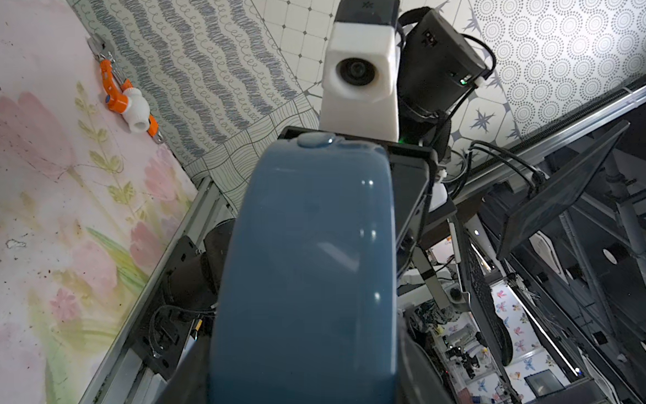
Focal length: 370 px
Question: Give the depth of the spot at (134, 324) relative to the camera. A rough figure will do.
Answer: about 42 cm

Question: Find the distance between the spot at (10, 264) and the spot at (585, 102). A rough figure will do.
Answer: about 95 cm

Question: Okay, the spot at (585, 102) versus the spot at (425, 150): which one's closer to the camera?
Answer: the spot at (425, 150)

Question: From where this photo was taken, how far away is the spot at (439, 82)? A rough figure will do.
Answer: about 26 cm

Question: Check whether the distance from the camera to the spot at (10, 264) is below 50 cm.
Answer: yes

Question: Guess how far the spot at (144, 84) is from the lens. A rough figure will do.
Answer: about 69 cm

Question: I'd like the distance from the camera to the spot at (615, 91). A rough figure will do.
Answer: about 75 cm

